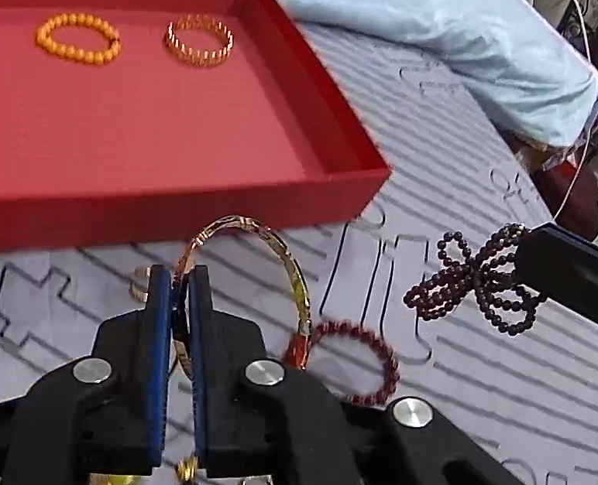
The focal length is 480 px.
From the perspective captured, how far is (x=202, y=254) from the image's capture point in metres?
0.258

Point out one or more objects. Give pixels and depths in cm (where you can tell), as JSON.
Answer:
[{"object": "dark purple bead strand", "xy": [445, 292]}, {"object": "orange bead bracelet", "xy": [78, 39]}, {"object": "gold link bracelet", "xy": [198, 41]}, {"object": "thin gold bangle", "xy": [292, 268]}, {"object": "dark red bead bracelet", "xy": [357, 364]}, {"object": "red tray", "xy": [163, 206], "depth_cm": 21.9}]

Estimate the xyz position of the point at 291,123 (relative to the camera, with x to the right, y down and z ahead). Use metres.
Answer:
(-0.004, -0.088, 0.349)

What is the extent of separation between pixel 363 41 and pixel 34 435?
1.626ft

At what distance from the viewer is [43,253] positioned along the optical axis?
0.218 m

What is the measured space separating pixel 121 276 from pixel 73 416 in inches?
6.81

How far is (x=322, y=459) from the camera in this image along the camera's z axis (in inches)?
2.64

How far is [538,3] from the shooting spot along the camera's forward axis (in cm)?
114.0

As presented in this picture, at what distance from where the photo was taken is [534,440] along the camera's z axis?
28.2 cm

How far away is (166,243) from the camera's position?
0.824 ft

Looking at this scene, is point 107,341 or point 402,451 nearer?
point 402,451

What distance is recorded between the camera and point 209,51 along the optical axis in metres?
0.361

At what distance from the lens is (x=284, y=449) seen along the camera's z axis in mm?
70

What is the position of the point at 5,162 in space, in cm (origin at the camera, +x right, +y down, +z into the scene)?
(-16.6, -4.2, 23.1)

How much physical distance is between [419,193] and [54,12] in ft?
1.080

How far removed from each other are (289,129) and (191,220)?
0.444 ft

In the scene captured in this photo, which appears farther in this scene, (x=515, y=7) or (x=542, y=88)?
(x=515, y=7)

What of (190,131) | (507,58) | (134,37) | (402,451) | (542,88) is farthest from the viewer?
(542,88)
